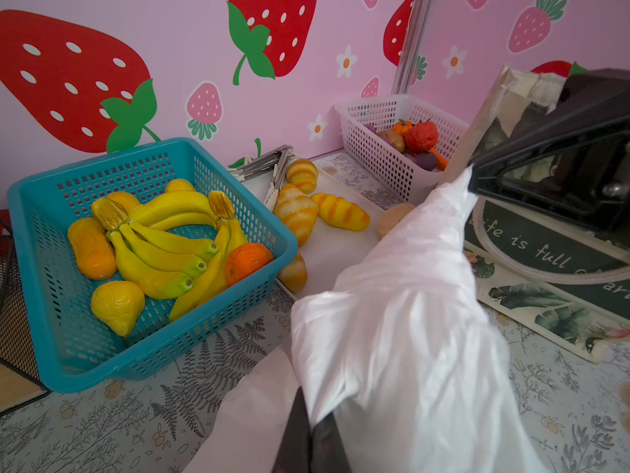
Which is closer to where the photo was taken from, the spot at (506, 301) or the spot at (352, 147)?
spot at (506, 301)

What's the depth to the spot at (54, 224) (m)? Leave out the unit.
0.397

Depth to the spot at (194, 60), please. Use m. Leave out the unit.
0.459

How much further from the lens than the spot at (294, 29) is the spot at (430, 53) (m)? Leave out the unit.
0.161

The spot at (54, 224) and the spot at (36, 283): distance (m)? Leave out the unit.
0.178

